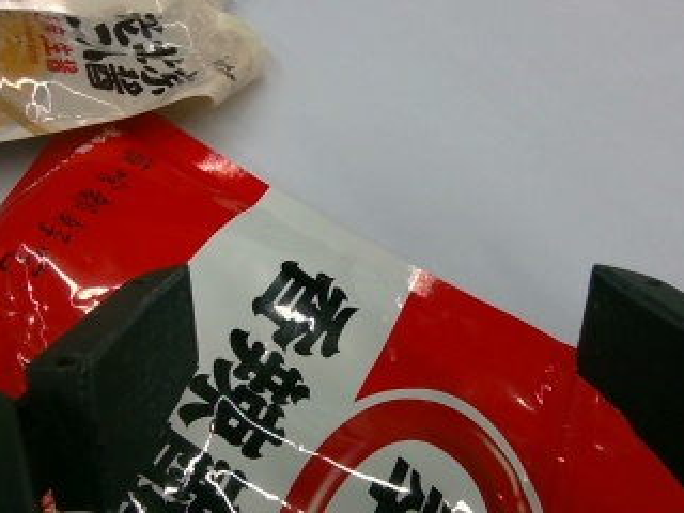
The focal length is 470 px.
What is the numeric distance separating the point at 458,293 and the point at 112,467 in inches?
4.43

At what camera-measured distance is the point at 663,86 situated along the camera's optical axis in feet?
0.810

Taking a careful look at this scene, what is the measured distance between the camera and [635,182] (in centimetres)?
20.1

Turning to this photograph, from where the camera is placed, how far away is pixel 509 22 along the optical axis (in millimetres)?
250

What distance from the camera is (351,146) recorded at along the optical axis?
7.09 inches

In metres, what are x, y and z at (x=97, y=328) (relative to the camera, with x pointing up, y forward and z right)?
(-0.011, 0.070, -0.037)

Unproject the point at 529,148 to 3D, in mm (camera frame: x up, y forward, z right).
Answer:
(47, 200, 81)

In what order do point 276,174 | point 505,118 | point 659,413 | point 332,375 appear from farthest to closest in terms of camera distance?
point 505,118
point 276,174
point 332,375
point 659,413

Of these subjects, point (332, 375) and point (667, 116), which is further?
point (667, 116)

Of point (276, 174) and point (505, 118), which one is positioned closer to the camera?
point (276, 174)

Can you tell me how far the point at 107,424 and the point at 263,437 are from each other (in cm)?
5.5

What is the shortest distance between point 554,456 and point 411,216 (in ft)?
0.286

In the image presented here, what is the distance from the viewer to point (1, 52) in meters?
0.141

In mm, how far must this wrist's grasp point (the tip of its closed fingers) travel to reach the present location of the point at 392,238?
51

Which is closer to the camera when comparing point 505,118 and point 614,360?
point 614,360

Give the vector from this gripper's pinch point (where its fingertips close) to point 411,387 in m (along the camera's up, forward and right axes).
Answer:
(-0.031, 0.019, 0.009)

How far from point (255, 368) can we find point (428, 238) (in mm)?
77

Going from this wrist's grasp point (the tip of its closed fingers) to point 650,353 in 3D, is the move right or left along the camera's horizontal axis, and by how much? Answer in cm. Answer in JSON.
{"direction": "right", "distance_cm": 4.1}

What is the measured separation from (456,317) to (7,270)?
12.1cm

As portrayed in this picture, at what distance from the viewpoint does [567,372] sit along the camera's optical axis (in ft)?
0.460

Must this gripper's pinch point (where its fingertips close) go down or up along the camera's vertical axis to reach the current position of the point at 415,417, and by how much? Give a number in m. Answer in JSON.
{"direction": "down", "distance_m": 0.037}

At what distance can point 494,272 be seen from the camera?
16.2cm

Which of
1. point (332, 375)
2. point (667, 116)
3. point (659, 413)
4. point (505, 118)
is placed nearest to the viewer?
point (659, 413)

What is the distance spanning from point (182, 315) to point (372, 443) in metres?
0.061

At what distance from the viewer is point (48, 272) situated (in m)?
0.110

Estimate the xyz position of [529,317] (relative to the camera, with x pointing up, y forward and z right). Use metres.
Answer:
(-0.020, 0.155, 0.063)

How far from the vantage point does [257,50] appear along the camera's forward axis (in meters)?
0.183
